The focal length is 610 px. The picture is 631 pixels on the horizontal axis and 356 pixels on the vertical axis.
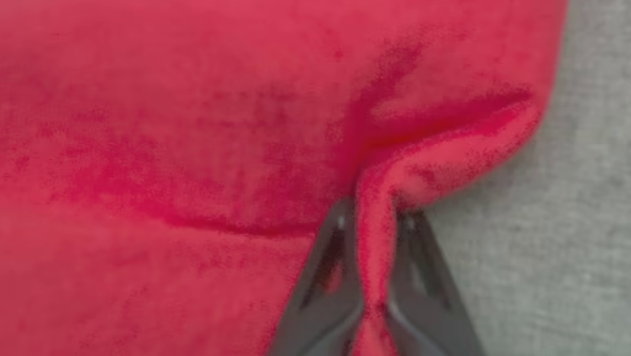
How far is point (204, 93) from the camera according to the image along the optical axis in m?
0.10

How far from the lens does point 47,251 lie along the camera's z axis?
3.99 inches

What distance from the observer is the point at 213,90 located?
3.83 inches

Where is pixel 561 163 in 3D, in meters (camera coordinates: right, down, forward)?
(0.040, -0.002, 0.095)

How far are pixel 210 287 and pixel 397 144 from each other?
37 mm

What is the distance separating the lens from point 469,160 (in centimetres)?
9.2

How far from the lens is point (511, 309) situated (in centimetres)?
8.6

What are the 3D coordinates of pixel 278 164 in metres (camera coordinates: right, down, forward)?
(-0.006, -0.002, 0.097)

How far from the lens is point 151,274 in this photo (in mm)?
97

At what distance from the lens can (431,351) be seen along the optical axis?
0.231ft

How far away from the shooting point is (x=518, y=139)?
0.09m

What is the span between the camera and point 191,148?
10.0 cm

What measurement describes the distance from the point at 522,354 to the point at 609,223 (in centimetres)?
2.4

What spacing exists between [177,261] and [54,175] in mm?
28

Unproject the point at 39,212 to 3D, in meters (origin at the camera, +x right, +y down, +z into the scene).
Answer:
(-0.046, 0.006, 0.107)
